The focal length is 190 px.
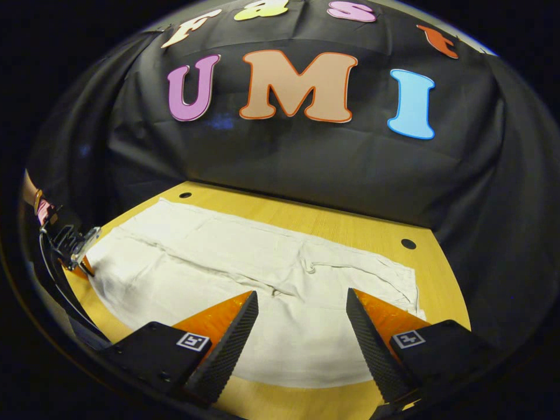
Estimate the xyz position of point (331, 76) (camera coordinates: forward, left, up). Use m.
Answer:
(0.426, -0.140, 0.477)

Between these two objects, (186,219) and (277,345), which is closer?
(277,345)

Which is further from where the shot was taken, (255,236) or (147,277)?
(255,236)

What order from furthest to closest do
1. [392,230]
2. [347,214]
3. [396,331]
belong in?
[347,214] > [392,230] > [396,331]

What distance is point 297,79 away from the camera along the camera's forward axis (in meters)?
0.458

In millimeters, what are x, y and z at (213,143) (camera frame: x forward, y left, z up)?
(658, 265, 292)

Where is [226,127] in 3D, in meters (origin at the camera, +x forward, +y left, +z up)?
(0.610, 0.205, 0.341)

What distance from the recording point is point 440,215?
0.523 meters

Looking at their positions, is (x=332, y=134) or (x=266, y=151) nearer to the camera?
(x=332, y=134)

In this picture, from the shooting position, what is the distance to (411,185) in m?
0.516

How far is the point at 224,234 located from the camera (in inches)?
20.05

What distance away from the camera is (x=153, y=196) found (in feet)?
2.813

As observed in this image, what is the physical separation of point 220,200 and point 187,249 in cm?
32.7

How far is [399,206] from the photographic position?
0.567 meters

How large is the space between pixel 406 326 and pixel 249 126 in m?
0.683

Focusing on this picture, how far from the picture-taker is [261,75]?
470 millimetres

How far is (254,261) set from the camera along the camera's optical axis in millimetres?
420

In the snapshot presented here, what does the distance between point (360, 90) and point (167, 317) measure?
2.661 feet

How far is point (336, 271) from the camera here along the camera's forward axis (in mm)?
397

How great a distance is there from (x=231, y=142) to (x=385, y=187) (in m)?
0.574

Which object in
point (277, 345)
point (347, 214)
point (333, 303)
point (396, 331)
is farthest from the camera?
point (347, 214)

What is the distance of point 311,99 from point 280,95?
9.9 cm

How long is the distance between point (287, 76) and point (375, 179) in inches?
19.26
